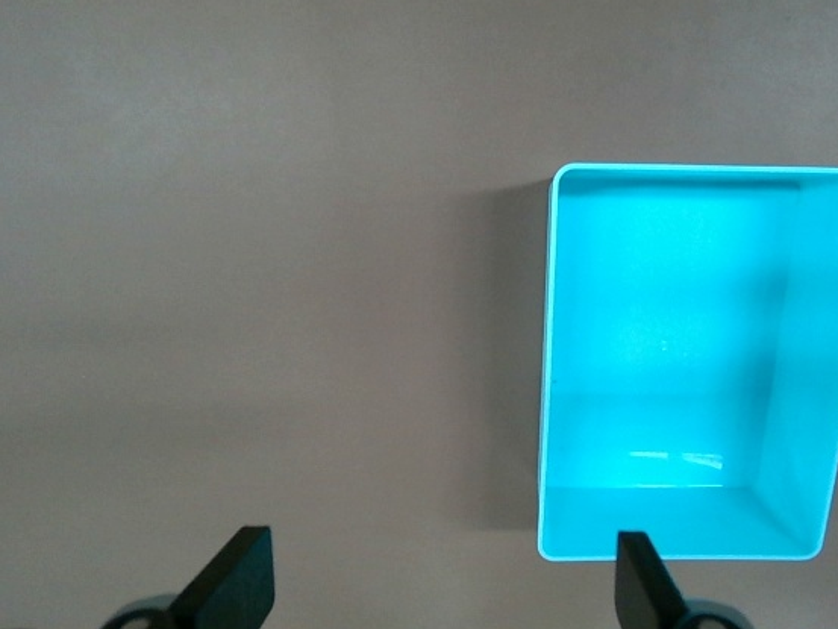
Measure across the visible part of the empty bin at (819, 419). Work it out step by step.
True size ≈ 33.8 cm
Opposite edges: (707, 559), (719, 168)
Apparent size = √((719 - 707)² + (559 - 168)²) = 391 px
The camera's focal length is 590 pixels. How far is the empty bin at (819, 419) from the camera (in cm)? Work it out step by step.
Distance from the camera = focal length · true size / apparent size = 590 · 33.8 / 391 = 51.0 cm
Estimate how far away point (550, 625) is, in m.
0.625
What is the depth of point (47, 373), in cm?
54.3
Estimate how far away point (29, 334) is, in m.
0.533
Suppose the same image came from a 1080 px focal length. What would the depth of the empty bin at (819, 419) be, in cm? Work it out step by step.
Distance from the camera = focal length · true size / apparent size = 1080 · 33.8 / 391 = 93.4 cm
